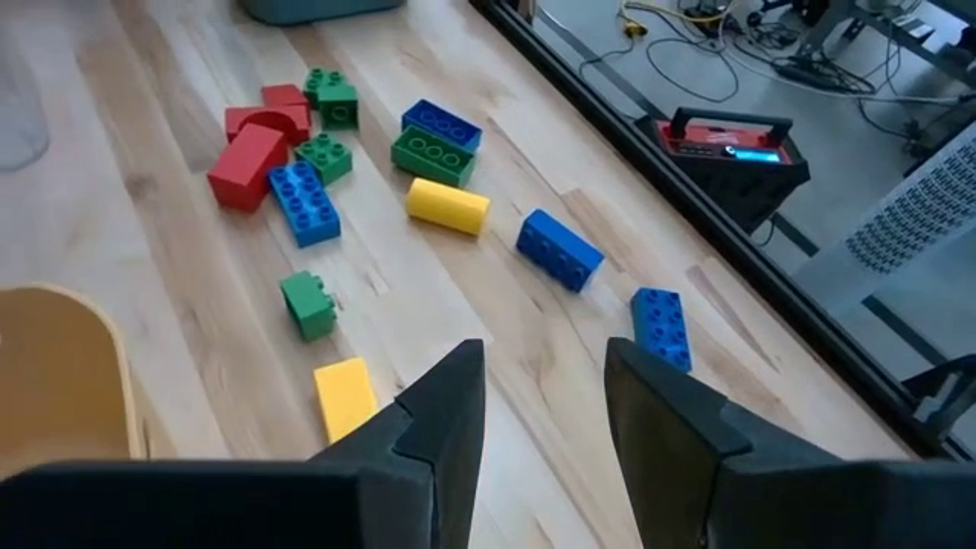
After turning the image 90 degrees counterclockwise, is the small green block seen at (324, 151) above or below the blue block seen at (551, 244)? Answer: below
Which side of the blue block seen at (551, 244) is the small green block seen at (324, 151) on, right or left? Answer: left
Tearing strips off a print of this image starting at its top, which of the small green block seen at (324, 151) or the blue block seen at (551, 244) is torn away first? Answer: the small green block
